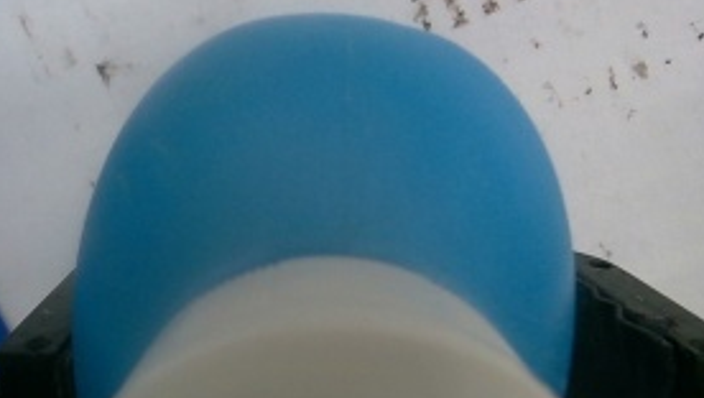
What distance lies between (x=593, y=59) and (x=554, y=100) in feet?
0.06

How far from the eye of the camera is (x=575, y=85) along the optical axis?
0.22 m

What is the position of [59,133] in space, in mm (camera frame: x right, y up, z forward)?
(-111, 25, 199)

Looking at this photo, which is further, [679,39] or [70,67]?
[679,39]

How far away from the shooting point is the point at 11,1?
0.19 metres

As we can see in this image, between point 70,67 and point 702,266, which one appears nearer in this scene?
point 70,67

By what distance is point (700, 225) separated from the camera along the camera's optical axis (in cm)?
23.1

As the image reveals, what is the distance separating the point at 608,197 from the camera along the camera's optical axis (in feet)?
0.74

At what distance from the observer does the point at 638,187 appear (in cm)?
22.5

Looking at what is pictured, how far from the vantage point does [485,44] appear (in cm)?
21.0

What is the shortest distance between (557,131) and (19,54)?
0.20 meters

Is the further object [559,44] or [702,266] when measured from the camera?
[702,266]

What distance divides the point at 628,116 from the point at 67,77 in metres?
0.21

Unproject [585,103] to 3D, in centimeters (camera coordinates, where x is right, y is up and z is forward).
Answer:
(8.4, 3.4, 21.8)

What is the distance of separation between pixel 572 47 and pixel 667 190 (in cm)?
6.7

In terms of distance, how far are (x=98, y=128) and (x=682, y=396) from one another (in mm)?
194

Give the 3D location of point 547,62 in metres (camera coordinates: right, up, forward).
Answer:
(0.069, 0.049, 0.213)

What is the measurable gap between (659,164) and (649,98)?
0.03 metres

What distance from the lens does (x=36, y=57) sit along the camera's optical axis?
194mm

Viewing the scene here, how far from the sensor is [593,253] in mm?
228

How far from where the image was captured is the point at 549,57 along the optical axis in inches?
8.40
